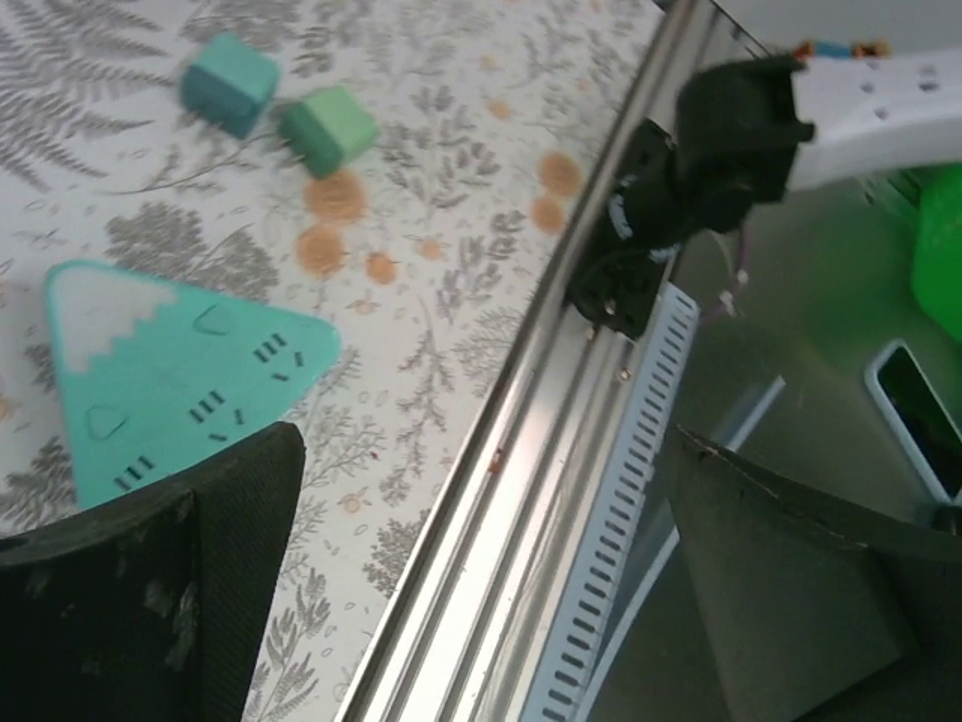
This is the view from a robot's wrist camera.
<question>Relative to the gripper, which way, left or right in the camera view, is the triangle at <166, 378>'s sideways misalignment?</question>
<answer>Left</answer>
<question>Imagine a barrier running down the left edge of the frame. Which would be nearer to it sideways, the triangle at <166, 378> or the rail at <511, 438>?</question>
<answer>The triangle</answer>
